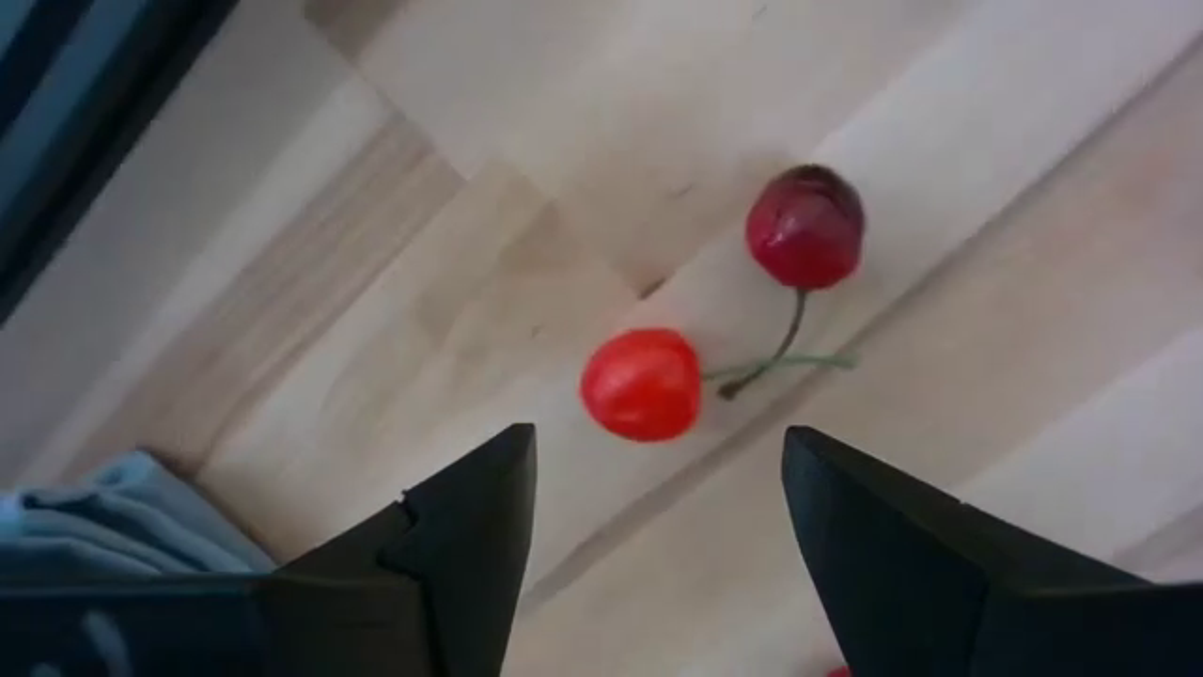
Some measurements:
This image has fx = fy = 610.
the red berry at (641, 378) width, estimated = 2.3 centimeters
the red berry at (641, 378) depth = 11.7 centimeters
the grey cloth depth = 13.3 centimeters
